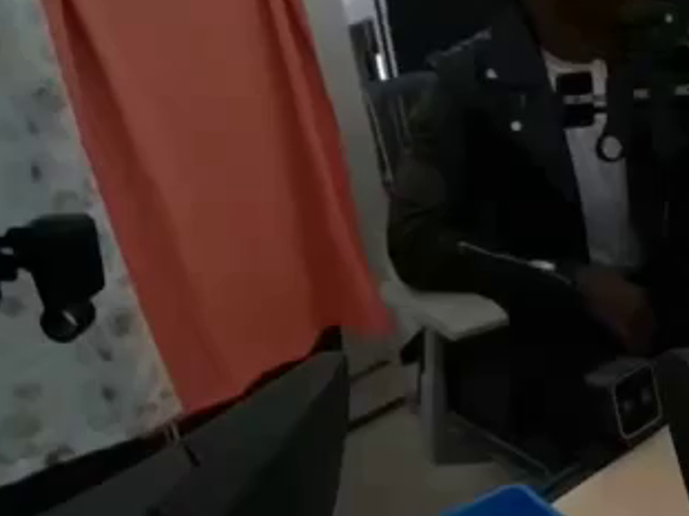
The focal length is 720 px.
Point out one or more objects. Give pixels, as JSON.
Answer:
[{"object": "person", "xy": [583, 180]}]

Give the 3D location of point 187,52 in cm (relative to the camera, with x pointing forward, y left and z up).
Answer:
(125.3, 25.9, 34.7)

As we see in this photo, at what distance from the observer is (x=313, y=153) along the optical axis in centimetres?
135.6

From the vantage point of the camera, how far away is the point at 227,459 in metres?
0.072

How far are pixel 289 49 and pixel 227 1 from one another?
133mm

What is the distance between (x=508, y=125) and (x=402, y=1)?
3.070 feet

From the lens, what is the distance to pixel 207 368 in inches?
49.06

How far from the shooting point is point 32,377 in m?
1.009

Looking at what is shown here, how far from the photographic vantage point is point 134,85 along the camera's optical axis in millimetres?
1197

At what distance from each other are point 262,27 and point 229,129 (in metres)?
0.208

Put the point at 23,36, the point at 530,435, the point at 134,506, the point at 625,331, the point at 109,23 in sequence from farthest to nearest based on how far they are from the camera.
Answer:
the point at 109,23 > the point at 23,36 > the point at 625,331 > the point at 530,435 > the point at 134,506

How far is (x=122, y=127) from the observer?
118.9 centimetres

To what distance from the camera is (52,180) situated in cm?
105.7

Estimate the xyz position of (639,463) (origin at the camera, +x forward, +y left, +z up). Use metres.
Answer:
(0.454, -0.194, -0.136)

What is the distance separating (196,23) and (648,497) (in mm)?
1094

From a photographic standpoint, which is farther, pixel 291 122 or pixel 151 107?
pixel 291 122

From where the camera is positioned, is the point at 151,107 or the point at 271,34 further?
the point at 271,34

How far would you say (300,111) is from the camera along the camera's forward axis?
1.350 m
